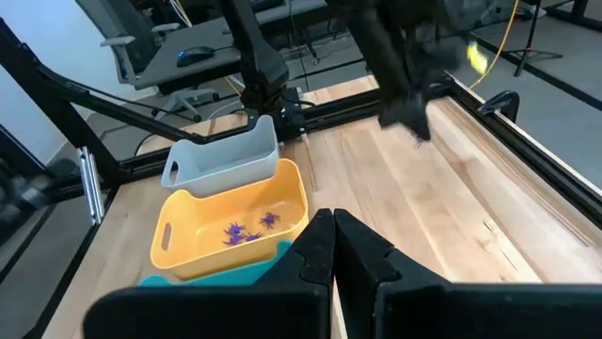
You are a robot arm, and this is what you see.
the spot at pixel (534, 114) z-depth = 1.76 m.
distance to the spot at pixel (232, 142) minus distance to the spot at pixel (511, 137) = 0.12 m.
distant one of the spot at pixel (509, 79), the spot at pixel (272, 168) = The spot at pixel (509, 79).
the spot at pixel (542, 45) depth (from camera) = 2.32 m.
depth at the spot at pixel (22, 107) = 2.42 m.
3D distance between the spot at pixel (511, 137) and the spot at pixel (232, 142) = 0.48 m.
